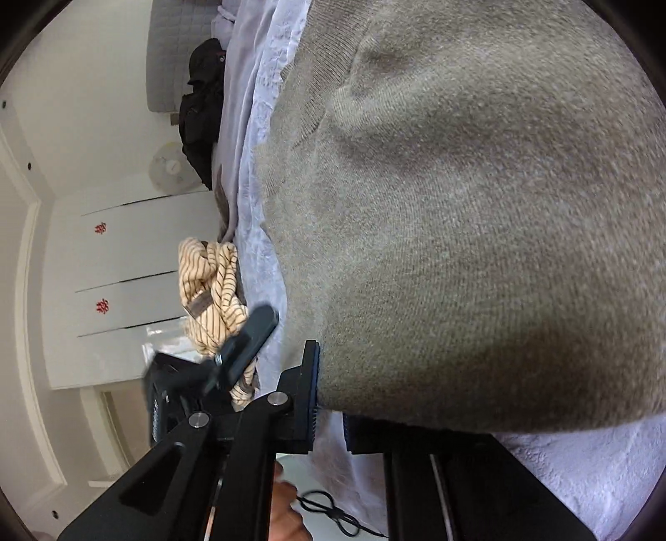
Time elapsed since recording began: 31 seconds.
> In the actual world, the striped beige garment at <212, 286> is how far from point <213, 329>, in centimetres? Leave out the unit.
12.1
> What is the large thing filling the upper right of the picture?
It is a greyish-brown piece of knitted fabric.
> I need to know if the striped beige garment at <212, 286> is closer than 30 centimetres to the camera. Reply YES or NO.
NO
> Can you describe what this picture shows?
A black gripper is next to a piece of knitted fabric on a bed, with other cloth items and white furniture in the room behind.
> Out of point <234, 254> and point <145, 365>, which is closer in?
point <234, 254>
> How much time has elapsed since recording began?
31 seconds
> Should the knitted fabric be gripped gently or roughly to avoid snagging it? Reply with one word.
Gently
